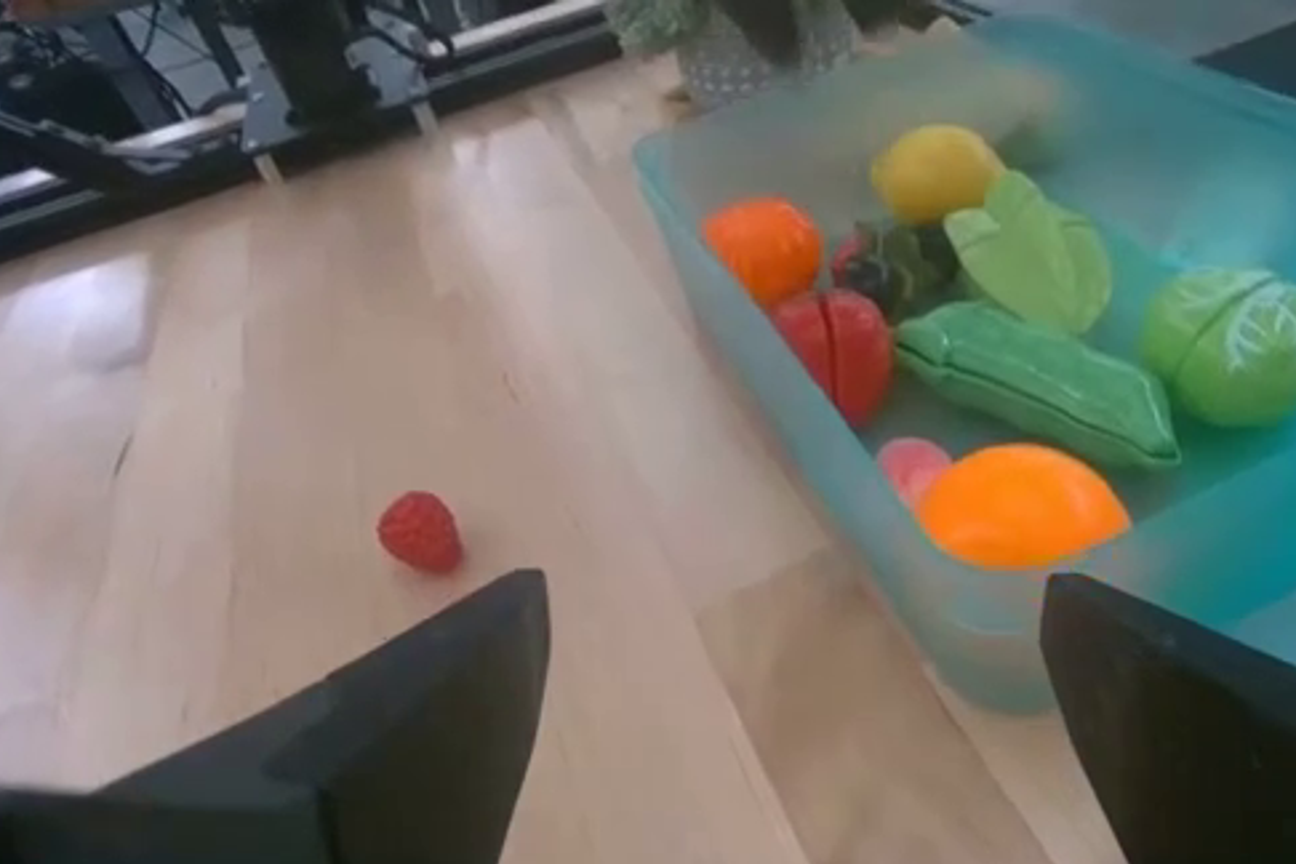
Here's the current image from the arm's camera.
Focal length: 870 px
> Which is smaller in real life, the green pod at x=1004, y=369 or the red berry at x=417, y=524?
red berry
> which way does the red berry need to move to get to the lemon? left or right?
right
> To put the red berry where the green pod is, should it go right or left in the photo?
right
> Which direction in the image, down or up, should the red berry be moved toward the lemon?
up
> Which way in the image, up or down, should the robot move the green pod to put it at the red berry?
down
